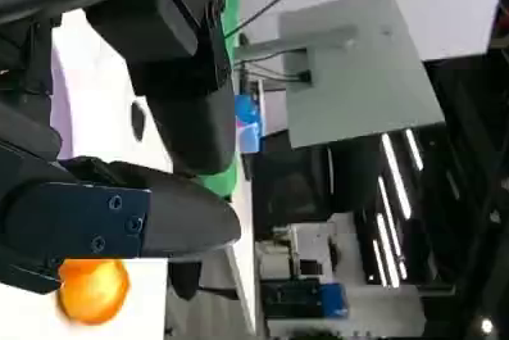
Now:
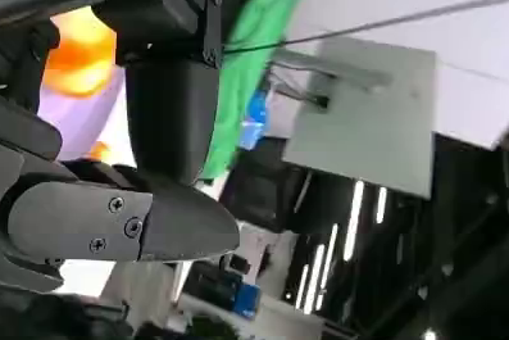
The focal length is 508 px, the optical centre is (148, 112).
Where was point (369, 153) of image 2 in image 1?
[371, 104]
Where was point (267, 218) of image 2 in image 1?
[311, 211]
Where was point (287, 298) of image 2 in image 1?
[371, 280]
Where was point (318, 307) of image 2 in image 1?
[404, 275]
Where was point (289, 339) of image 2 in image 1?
[392, 320]
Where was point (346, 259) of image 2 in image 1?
[408, 217]
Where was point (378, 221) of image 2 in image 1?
[420, 167]
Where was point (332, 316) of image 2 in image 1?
[422, 278]
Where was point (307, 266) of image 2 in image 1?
[375, 241]
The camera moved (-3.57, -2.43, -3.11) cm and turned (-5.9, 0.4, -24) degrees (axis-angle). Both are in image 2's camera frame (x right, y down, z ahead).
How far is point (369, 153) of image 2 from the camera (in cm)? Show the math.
Match in image 1: (371, 104)
Lens distortion: small
Corrected for the turn = (371, 104) rotated by (5.9, -0.4, 24) degrees = (361, 144)
Shift in y = 144 - 153 = -9 px, too small to triangulate
Estimated depth: about 124.0 cm
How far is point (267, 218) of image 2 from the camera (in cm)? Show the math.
Match in image 1: (311, 211)
Lens distortion: small
Corrected for the turn = (311, 211) rotated by (5.9, -0.4, 24) degrees = (261, 214)
Shift in x = 261 - 267 = -6 px, too small to triangulate
Estimated depth: about 220.5 cm
